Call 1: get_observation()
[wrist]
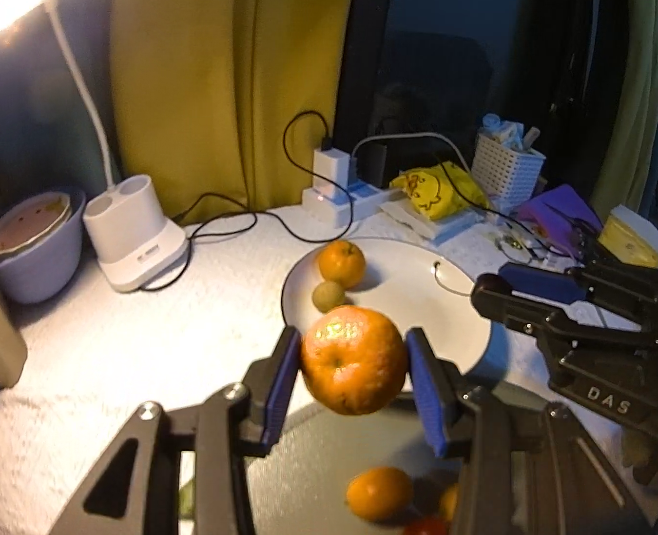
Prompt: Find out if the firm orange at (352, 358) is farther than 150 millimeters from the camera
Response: No.

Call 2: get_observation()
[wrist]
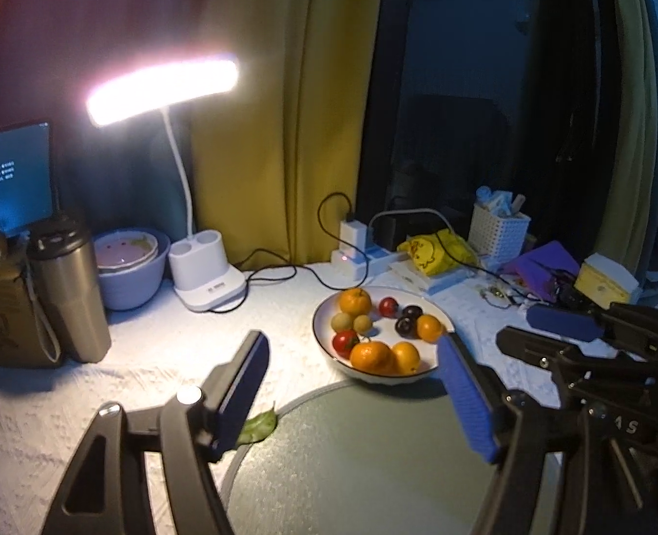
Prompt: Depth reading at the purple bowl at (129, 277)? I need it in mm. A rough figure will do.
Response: Approximately 319 millimeters.

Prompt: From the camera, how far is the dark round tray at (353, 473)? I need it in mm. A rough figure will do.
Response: Estimated at 208 millimeters.

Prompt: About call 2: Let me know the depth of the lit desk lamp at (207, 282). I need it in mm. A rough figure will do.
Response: I'd say 425 millimeters.

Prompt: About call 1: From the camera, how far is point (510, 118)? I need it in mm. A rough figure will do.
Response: Estimated at 672 millimeters.

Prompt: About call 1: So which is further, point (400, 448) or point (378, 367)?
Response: Point (400, 448) is further.

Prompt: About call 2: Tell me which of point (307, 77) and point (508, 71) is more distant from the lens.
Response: It would be point (508, 71).

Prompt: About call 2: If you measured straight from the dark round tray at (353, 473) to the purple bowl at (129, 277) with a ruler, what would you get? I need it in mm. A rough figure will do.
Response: My estimate is 334 millimeters.

